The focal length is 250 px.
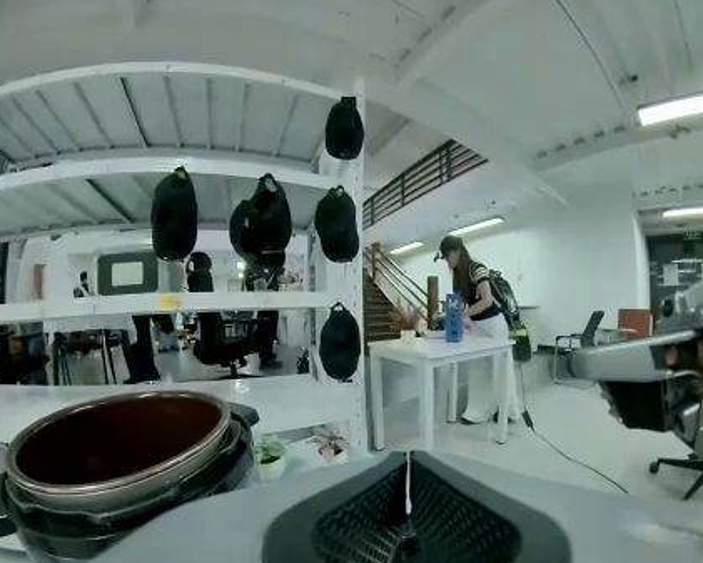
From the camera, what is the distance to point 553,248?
3306 millimetres

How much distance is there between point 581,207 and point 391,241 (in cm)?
414.8

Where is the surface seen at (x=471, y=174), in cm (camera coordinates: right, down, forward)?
(174.5, -170.2, 350.9)

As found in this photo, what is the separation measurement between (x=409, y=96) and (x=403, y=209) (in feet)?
10.411

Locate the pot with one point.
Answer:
[117, 463]

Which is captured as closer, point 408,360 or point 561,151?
point 408,360

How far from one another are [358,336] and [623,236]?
4.132 m

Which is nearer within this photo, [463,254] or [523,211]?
[463,254]

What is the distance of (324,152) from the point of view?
4.932 ft

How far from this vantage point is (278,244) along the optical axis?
0.814 m

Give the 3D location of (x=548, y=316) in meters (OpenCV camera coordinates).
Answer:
(3.107, 0.460, 3.212)

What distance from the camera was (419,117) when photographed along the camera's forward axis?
6.562ft

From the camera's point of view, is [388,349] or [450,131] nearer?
[388,349]

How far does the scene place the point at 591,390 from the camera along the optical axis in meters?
1.912

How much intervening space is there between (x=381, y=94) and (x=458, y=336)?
76.39 inches

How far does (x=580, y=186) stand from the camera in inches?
110.71

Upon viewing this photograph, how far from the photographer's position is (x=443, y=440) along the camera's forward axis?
1520mm

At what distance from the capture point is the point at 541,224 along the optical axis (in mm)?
3542
